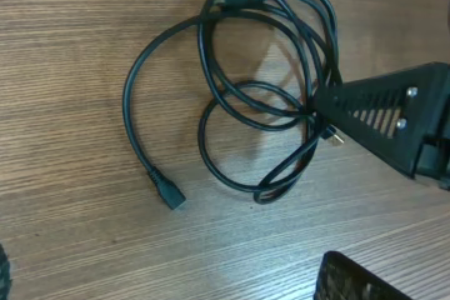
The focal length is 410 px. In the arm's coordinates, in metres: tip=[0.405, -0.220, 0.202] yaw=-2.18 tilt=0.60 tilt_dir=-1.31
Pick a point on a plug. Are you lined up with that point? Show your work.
Plug: at (169, 191)
Where the gripper would land if lowered straight down: (46, 166)
Error right in the picture ≈ 0.094 m
Error up in the picture ≈ -0.023 m
Picture right, in the arm's axes = (cos(yaw), sin(yaw)) = (cos(-2.18), sin(-2.18)) = (-0.572, -0.820)
Picture up, in the arm's axes = (-sin(yaw), cos(yaw)) = (0.820, -0.572)
Move = error right × picture right + error up × picture up = 0.094 × (-0.572, -0.820) + (-0.023) × (0.820, -0.572) = (-0.073, -0.064) m
New position = tip + move = (0.405, -0.220) + (-0.073, -0.064) = (0.332, -0.284) m
Distance to move = √((-0.073)² + (-0.064)²) = 0.097 m
Lined up (within 0.02 m)? 0.097 ≥ 0.02, so no
